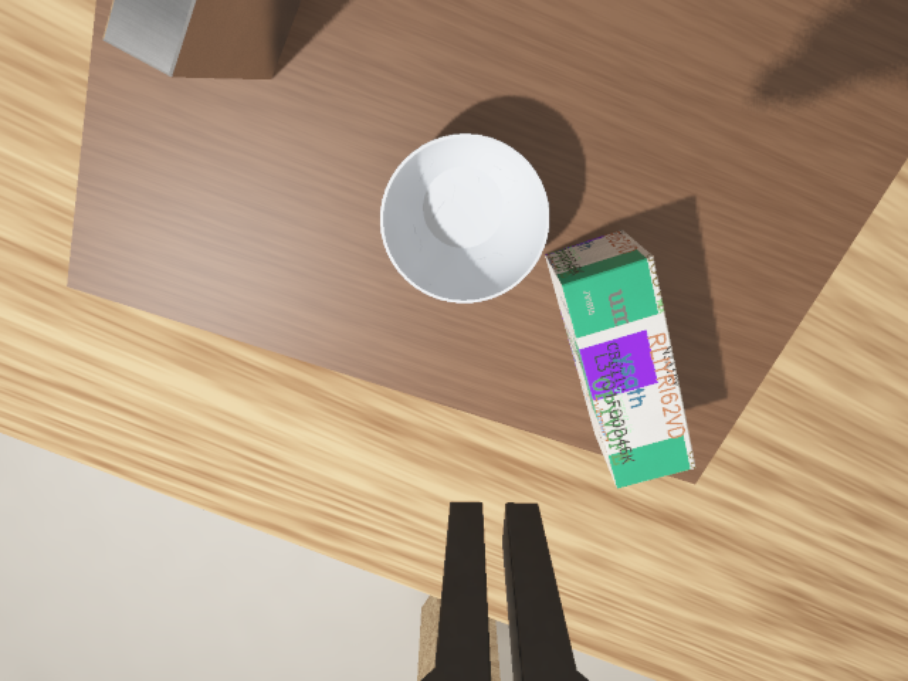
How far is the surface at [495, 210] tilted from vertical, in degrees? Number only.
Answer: 89
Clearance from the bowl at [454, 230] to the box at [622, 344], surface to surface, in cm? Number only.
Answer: 1.2
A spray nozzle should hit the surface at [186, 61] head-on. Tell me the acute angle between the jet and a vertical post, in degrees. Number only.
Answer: 90
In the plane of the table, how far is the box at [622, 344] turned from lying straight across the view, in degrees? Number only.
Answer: 72
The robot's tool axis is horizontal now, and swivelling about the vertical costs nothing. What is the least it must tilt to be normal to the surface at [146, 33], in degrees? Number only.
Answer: 90
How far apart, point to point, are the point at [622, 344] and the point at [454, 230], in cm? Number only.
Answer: 10.9
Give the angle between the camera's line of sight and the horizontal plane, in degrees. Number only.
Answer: 66
